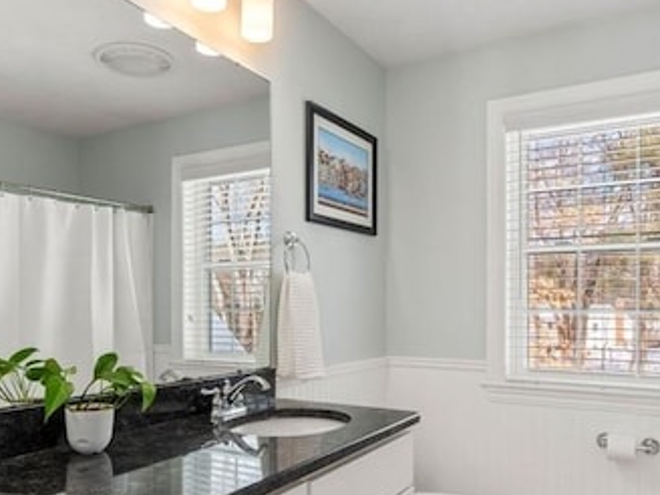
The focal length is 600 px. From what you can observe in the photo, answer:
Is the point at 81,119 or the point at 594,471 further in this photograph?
the point at 594,471

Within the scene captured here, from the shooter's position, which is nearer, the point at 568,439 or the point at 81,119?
the point at 81,119

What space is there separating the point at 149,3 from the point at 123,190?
55 centimetres

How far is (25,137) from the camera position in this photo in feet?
4.65

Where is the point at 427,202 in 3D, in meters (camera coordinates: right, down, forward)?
(0.46, -0.21, 2.95)

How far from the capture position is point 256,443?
1.43 m

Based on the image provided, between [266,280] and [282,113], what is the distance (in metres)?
0.63

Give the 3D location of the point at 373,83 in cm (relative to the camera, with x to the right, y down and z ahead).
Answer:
(20, -77, 300)

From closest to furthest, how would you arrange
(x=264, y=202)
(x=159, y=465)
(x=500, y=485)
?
(x=159, y=465)
(x=264, y=202)
(x=500, y=485)

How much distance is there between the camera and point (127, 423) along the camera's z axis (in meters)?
1.57

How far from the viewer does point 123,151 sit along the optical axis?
64.4 inches

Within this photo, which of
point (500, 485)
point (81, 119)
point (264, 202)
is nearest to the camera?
point (81, 119)

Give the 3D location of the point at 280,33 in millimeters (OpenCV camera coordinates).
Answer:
(-189, -791, 2344)

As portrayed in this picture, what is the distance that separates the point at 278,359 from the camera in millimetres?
2180

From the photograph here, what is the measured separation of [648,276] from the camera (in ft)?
8.22

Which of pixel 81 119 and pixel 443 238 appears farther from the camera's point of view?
pixel 443 238

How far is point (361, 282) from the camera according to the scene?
9.19 ft

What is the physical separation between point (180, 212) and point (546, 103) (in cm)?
172

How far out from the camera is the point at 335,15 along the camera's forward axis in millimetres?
2600

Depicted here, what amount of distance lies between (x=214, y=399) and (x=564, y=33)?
214 cm

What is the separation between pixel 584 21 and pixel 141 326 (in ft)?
7.27

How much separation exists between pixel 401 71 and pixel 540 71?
26.1 inches

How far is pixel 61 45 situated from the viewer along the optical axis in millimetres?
1534
